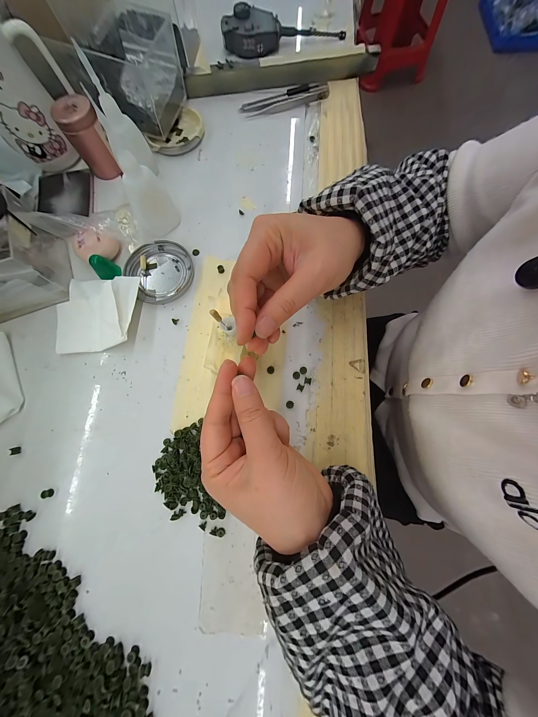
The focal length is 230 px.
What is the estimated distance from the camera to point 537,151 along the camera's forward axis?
0.176 metres

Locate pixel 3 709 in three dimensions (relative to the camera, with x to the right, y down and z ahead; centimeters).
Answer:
(-20.0, 26.5, 17.6)

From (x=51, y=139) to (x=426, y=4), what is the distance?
2254 mm

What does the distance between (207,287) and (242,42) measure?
1.325 ft

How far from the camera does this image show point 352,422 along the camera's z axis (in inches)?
9.12

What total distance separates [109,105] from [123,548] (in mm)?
437

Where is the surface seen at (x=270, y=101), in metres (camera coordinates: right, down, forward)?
(0.002, -0.375, 0.340)

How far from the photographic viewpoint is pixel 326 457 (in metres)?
0.226

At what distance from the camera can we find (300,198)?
11.89 inches

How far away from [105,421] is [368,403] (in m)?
0.269

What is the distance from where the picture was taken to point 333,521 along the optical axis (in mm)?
135

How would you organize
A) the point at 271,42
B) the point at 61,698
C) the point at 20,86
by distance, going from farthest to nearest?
the point at 271,42
the point at 20,86
the point at 61,698

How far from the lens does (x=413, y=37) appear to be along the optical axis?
1422mm

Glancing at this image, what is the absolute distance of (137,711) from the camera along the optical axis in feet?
0.587

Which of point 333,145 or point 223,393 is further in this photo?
point 333,145

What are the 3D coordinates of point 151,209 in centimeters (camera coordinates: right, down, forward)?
(-13.2, -16.8, 26.2)

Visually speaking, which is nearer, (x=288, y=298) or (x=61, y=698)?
(x=288, y=298)

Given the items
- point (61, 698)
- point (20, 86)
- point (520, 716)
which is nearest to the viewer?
point (520, 716)

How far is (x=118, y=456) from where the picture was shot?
230 mm

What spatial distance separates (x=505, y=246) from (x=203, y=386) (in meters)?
0.290

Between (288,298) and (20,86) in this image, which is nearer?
(288,298)

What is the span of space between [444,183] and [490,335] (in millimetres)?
182

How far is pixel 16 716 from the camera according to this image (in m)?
0.173
